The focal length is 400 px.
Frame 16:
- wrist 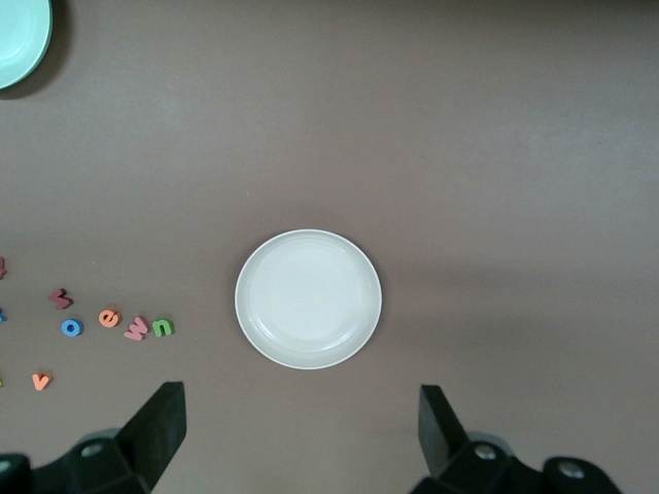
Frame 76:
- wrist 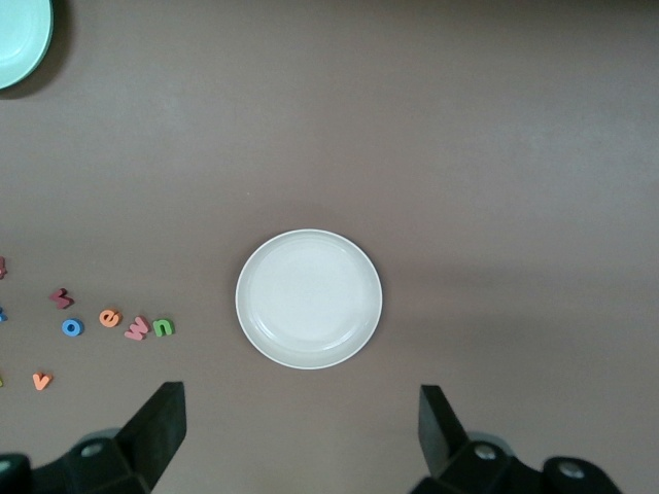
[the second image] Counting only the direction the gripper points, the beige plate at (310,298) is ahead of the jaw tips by 39.5 centimeters.
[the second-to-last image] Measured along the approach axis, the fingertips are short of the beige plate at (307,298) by 39.5 centimeters.
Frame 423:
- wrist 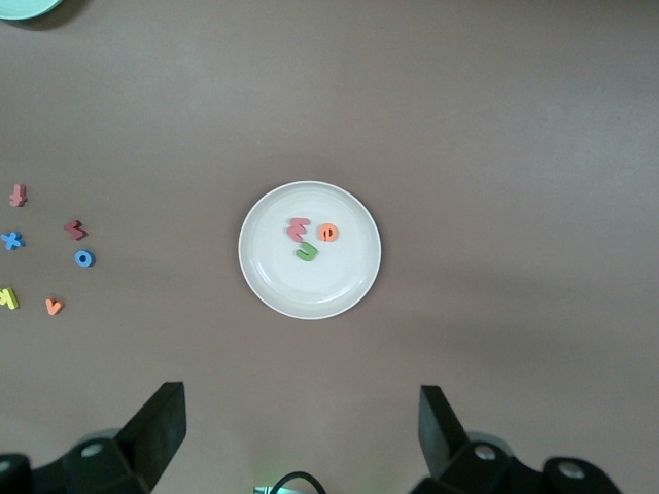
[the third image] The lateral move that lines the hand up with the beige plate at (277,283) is 6.6 centimeters left.
